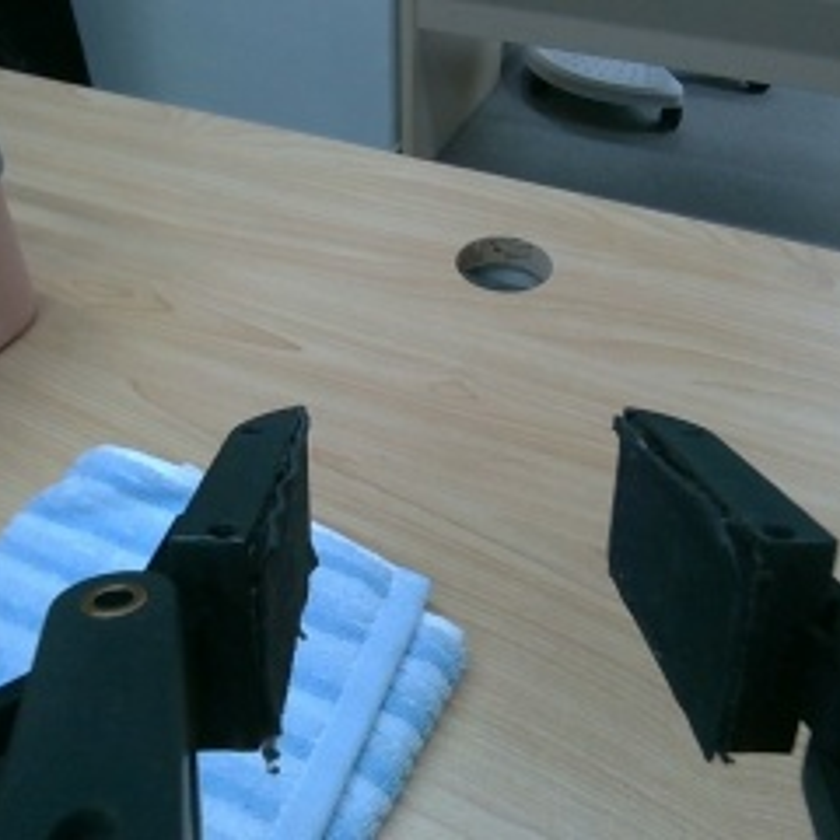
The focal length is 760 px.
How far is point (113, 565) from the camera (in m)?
0.248
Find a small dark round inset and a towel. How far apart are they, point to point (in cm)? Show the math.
Small dark round inset: at (505, 264), depth ≈ 39.2 cm
Towel: at (379, 652), depth ≈ 22.5 cm
Gap in the image plane ≈ 16.1 cm
Depth gap = 39.2 − 22.5 = 16.7 cm
Straight-line distance = √(gap in the image plane² + depth gap²) = √(16.1² + 16.7²) = 23.2 cm
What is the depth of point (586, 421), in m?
0.313
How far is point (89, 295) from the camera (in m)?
0.375
